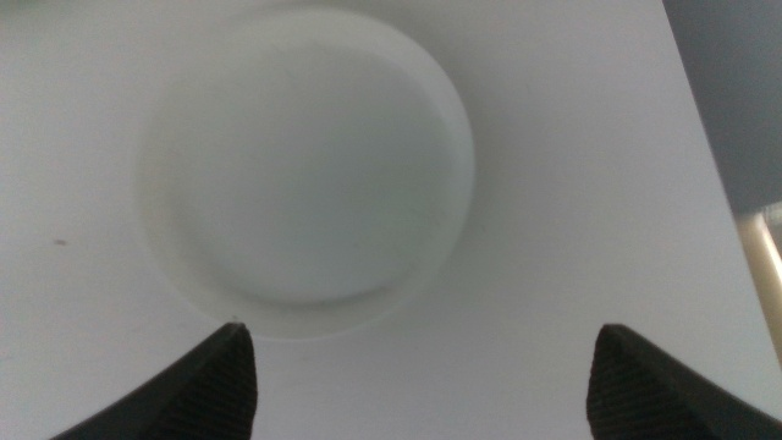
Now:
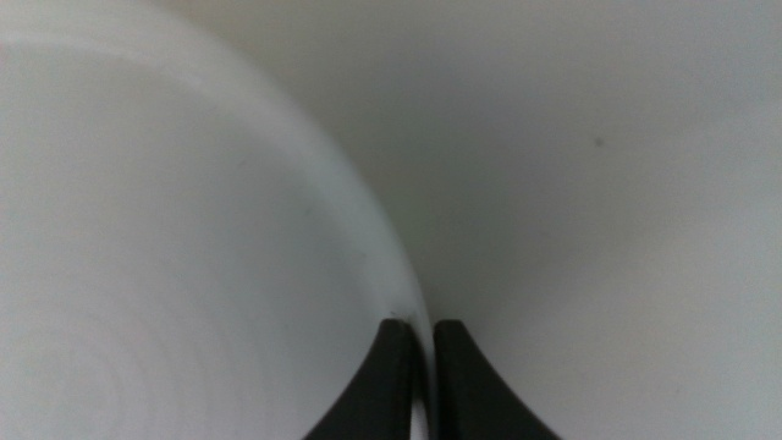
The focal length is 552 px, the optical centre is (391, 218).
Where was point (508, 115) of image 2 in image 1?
[496, 77]
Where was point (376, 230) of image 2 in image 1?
[440, 115]
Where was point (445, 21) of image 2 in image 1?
[474, 41]
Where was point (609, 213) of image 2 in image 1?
[535, 118]
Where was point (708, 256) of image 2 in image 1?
[574, 139]
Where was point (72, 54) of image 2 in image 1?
[331, 35]
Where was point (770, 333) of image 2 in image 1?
[601, 174]
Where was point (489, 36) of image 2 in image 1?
[490, 48]
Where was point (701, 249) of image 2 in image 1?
[572, 136]
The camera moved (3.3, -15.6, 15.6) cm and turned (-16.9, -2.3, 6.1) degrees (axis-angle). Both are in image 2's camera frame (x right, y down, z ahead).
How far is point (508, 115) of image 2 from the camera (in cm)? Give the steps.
In image 1: (496, 77)
Lens distortion: small
Without the rotation = (496, 77) rotated by (16.9, 2.3, -6.1) degrees = (508, -133)
Parallax in y = -133 - 115 = -248 px
Pixels from centre = -133 - 218 = -351 px
Depth = (focal length * move down - pixels from centre * move ahead) / parallax = (552 * (-15.6) - (-351) * 15.6) / (-248) = (-8611.2 - (-5475.6)) / (-248) = -3135.6 / (-248) = 12.6 cm
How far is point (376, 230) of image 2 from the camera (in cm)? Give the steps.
In image 1: (440, 115)
Lens distortion: small
Without the rotation = (440, 115) rotated by (16.9, 2.3, -6.1) degrees = (447, -76)
Parallax in y = -76 - 230 = -306 px
Pixels from centre = -76 - 218 = -294 px
Depth = (focal length * move down - pixels from centre * move ahead) / parallax = (552 * (-15.6) - (-294) * 15.6) / (-306) = (-8611.2 - (-4586.4)) / (-306) = -4024.8 / (-306) = 13.2 cm
